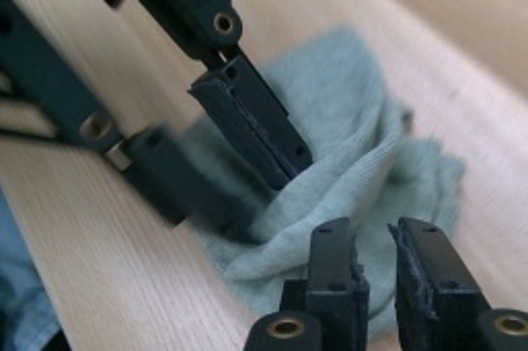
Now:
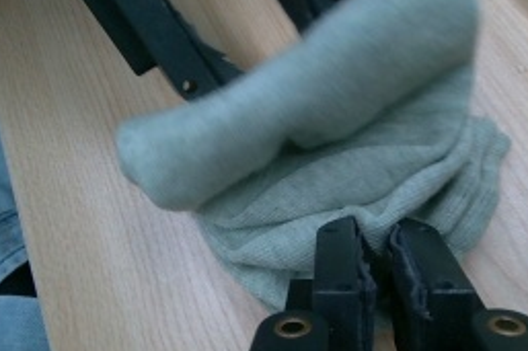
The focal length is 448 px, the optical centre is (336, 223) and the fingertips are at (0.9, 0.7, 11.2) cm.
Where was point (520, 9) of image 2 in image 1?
[438, 37]
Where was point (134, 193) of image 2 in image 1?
[142, 258]
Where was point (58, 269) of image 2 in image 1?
[89, 332]
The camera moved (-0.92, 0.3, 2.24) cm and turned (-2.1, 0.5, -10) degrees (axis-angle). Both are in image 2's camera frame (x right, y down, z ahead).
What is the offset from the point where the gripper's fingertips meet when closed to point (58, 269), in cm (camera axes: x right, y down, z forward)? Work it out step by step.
Match in image 1: (89, 332)
Lens distortion: small
With the camera's turn undone = (89, 332) rotated by (2.1, -0.5, 10) degrees = (72, 271)
Parallax in x = 72 - 58 = 14 px
Pixels from centre = 72 - 336 = -264 px
Depth = (focal length * move right - pixels from centre * move ahead) / parallax = (448 * (-0.92) - (-264) * 2.24) / 14 = (-412.16 - (-591.36)) / 14 = 179.2 / 14 = 12.8 cm
Right of the camera = (x - centre x) * depth / focal length = (58 - 336) * 12.8 / 448 = -7.9 cm
Down from the camera = (y - centre y) * depth / focal length = (269 - 223) * 12.8 / 448 = 1.3 cm
From the fingertips = (right, down, depth) - fingertips = (-7.9, 1.3, 12.8) - (0.9, 0.7, 11.2) = (-8.8, 0.6, 1.6) cm
Would the fingertips close on that exact spot? no
